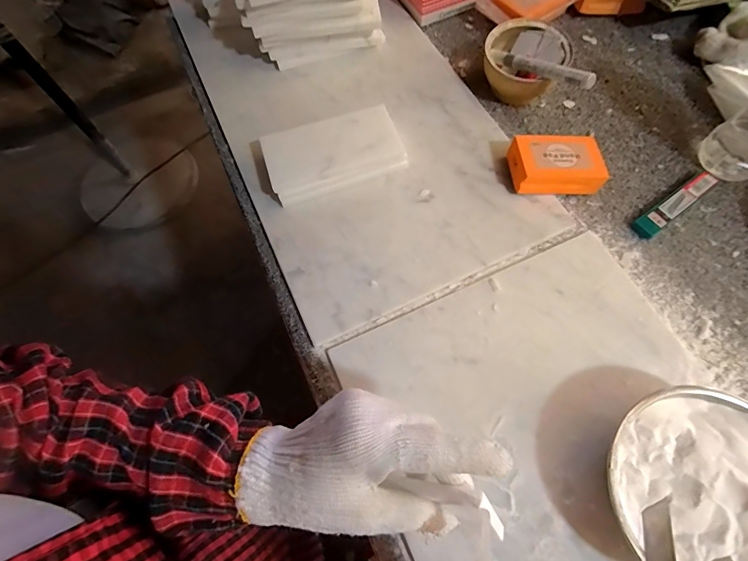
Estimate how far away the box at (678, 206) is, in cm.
43.0
